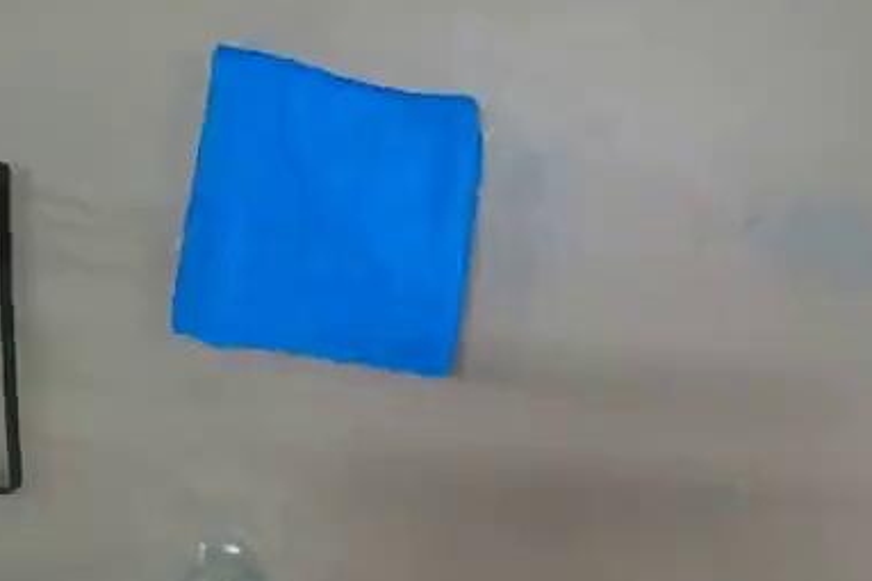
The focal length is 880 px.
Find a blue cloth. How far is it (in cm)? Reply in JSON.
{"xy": [331, 215], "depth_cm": 56.6}
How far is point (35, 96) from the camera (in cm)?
57.4
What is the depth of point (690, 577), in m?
0.64
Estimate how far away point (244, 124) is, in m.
0.56
